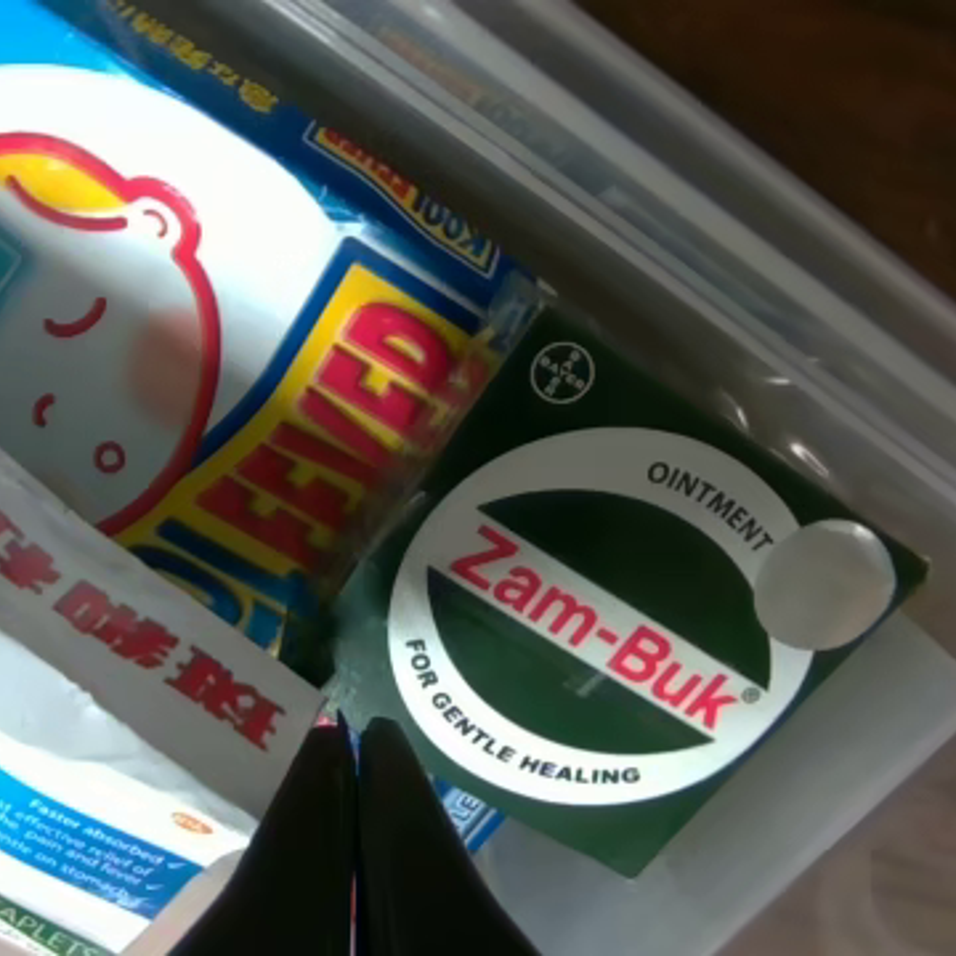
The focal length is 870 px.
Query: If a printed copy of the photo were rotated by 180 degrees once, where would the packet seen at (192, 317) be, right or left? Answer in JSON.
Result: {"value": "right"}
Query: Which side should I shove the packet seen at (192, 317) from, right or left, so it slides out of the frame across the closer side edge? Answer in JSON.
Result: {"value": "right"}
